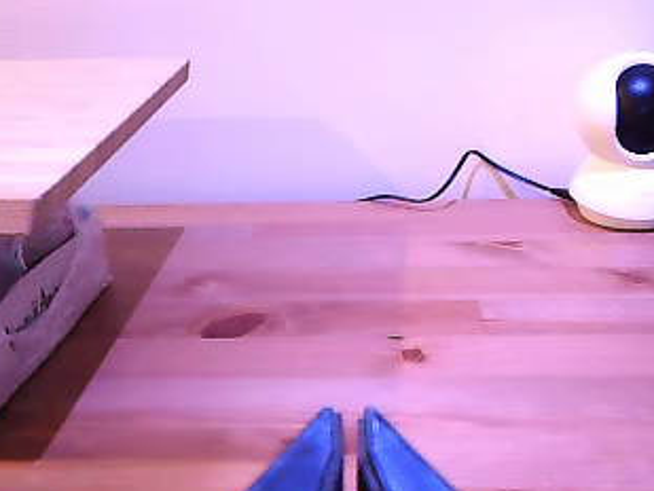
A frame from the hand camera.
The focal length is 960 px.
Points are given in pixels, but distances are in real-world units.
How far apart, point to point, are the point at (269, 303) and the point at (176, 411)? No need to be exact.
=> 13 cm
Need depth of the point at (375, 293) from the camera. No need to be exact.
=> 65 cm
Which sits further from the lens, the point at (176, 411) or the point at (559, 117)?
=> the point at (559, 117)
